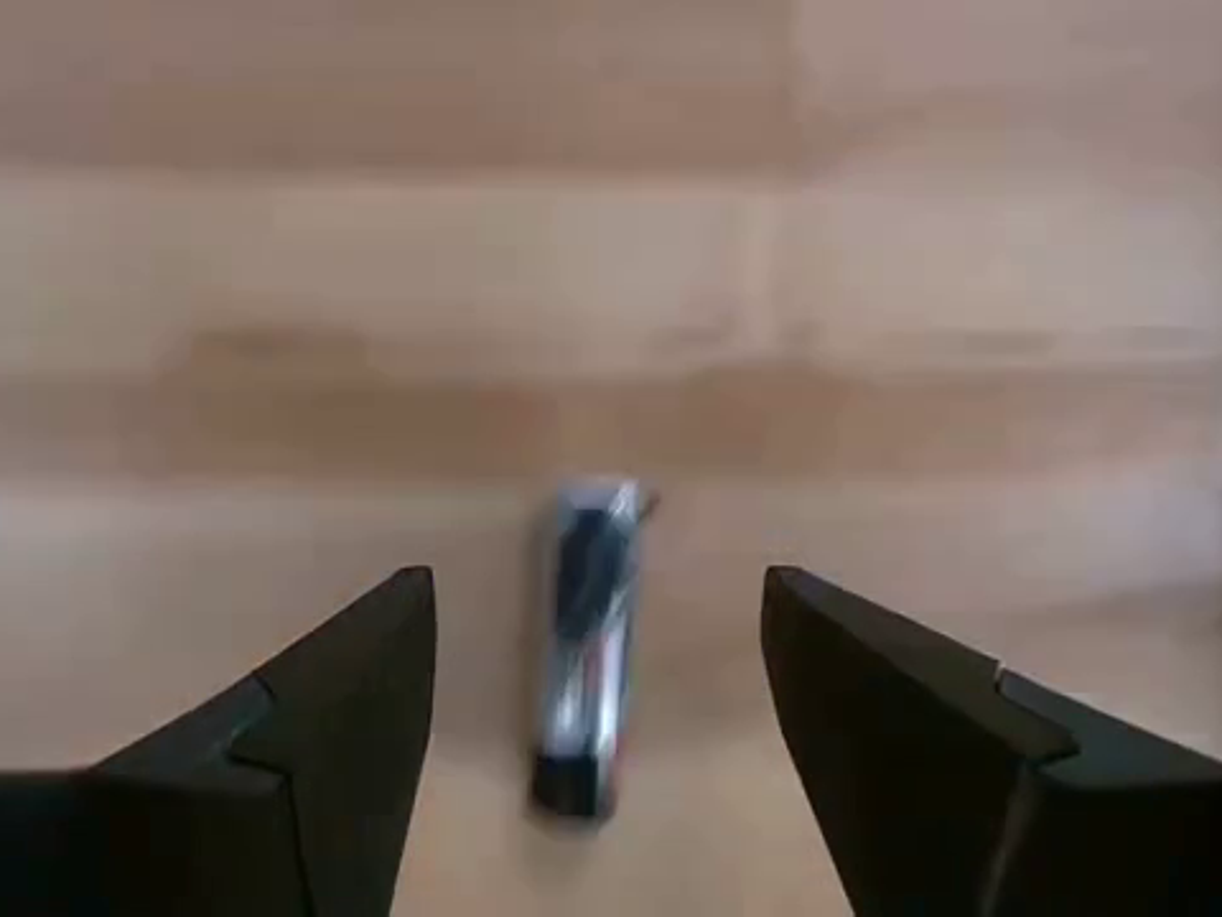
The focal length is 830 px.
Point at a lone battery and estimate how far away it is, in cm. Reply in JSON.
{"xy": [586, 648], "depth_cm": 12.4}
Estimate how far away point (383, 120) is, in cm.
11.6
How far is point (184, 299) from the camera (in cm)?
11.7
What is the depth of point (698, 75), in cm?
11.9
